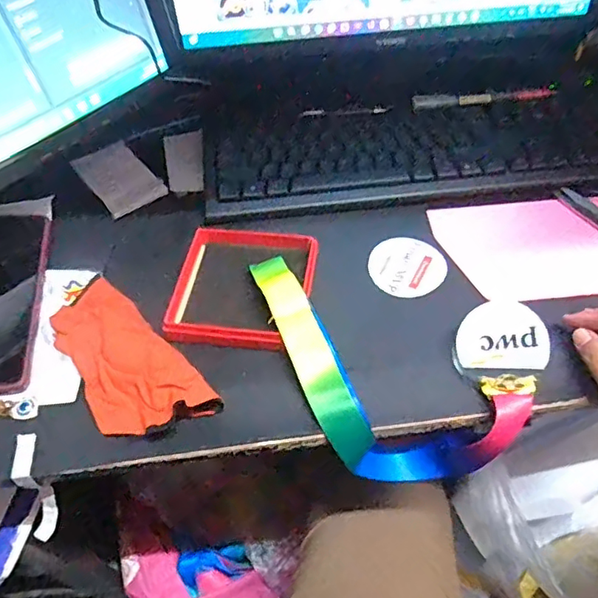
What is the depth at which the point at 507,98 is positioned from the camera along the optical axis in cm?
57.5

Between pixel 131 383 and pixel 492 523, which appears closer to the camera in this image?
pixel 131 383

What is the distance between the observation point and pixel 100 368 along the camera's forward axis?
0.41 metres

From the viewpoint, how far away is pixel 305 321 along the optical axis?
422mm

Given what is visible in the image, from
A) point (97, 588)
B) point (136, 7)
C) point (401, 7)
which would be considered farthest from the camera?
point (97, 588)

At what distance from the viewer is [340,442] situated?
39.5cm

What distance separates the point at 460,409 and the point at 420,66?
1.191 ft

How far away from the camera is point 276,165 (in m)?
0.55

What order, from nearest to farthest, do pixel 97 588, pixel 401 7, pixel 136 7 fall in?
pixel 136 7
pixel 401 7
pixel 97 588

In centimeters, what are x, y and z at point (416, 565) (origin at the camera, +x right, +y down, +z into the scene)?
(11.1, 25.2, 50.6)

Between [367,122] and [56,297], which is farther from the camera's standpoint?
[367,122]

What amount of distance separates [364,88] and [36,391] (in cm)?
42.5

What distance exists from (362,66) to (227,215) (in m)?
0.21

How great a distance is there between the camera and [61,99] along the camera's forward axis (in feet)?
1.51

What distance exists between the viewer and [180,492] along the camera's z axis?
75.5 centimetres

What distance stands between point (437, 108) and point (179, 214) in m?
0.29

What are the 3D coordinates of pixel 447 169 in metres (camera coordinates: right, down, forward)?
(0.146, -0.127, 0.529)

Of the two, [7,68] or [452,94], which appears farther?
[452,94]

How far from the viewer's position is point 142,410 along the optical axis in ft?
1.32

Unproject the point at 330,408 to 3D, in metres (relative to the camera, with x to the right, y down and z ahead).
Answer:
(0.023, 0.080, 0.395)

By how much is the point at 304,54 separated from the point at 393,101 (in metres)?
0.10

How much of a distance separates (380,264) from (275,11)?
0.27 metres

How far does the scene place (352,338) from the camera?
448 millimetres
